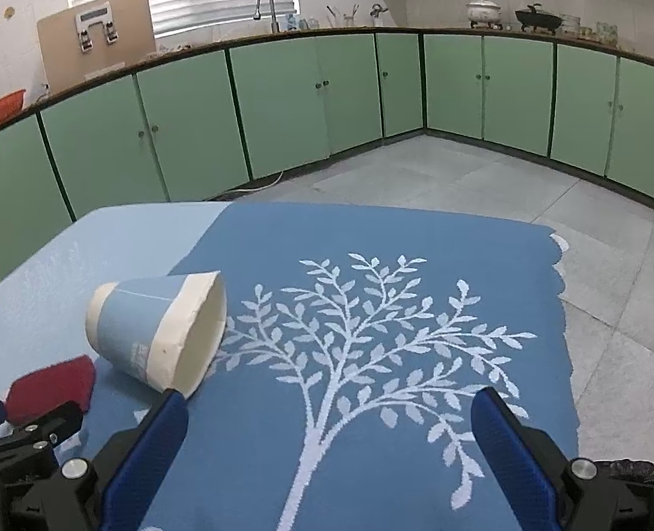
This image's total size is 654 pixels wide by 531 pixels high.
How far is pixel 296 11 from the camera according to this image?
2.029m

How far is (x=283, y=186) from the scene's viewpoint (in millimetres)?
1853

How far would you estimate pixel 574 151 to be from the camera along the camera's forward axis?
1627 mm

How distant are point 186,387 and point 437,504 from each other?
0.461 feet

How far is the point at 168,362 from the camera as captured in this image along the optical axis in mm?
171

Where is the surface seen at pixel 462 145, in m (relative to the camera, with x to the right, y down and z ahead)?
(0.867, -0.786, 2.177)

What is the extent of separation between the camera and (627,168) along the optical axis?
1389mm

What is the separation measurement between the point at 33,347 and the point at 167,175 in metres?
1.443

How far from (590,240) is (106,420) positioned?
152.5 centimetres

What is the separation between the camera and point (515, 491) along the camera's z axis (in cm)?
7.3

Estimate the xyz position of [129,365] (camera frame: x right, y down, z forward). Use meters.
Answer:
(-0.111, 0.054, 0.180)

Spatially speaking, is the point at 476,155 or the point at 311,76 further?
the point at 476,155

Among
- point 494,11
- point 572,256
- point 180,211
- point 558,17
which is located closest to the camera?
point 180,211

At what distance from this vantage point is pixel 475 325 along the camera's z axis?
0.209 metres

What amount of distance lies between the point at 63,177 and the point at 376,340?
1.551 m

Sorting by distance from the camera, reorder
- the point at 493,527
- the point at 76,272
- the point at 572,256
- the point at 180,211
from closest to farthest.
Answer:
the point at 493,527, the point at 76,272, the point at 180,211, the point at 572,256

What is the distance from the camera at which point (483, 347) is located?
19.3cm

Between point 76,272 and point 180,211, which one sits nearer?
point 76,272

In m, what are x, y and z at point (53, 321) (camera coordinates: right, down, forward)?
(-0.250, 0.045, 0.265)

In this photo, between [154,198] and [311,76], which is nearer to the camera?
[154,198]

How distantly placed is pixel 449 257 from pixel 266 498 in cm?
21.0

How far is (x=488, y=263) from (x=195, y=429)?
228 millimetres

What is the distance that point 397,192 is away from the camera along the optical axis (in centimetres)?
163.4
